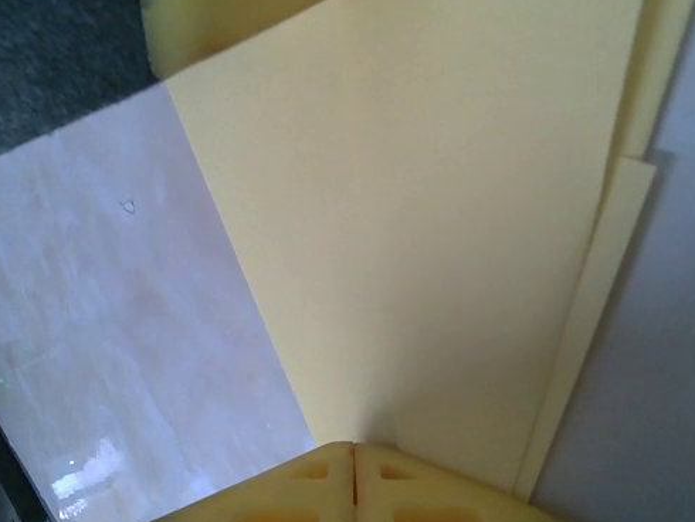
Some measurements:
Pixel column 291, row 429 is further than pixel column 526, row 256 by how much? A rough figure will do.
41 mm
Depth-wise, pixel column 376, row 54 or pixel column 195, row 202: which comes first?
Pixel column 376, row 54
How much more distant than pixel column 497, row 304 is pixel column 233, row 324? A rough figure will do.
43 mm
Along the viewing direction, how far away is pixel column 78, row 217? A rough figure will do.
159 mm
distance from pixel column 78, row 217 to pixel column 497, row 304? A rough figure will do.
131 mm
How far would I have to move to get from pixel column 376, row 54 to pixel column 233, row 324 in a straight line? A rough figure will do.
62 mm
